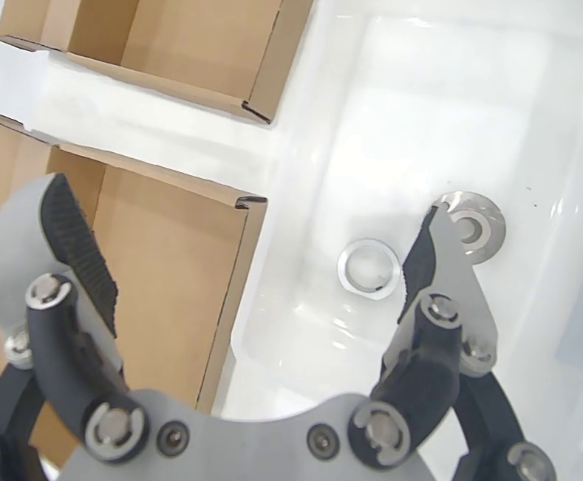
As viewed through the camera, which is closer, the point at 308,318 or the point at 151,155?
the point at 308,318

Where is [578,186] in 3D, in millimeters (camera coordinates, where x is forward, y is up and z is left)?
(266, 39, -206)

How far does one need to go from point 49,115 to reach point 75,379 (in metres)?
0.47

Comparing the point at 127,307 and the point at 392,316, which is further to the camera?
the point at 127,307

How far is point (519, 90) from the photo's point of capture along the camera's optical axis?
0.884 feet

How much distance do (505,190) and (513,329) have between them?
0.10 metres

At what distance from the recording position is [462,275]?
10.3cm

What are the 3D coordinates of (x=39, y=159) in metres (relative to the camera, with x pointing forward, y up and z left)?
(0.341, 0.084, 0.271)

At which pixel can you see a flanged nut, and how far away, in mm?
(474, 228), 271 mm

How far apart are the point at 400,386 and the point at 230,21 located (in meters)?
0.36

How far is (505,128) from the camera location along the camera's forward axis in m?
0.28

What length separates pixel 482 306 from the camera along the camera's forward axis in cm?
9.6

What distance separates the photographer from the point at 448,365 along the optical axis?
81 mm

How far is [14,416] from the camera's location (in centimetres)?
7.2

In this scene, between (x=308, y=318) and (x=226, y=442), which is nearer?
(x=226, y=442)

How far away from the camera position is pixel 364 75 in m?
0.30

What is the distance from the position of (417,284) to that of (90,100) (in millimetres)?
428

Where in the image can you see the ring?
(367, 265)

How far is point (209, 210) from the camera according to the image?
1.138 ft
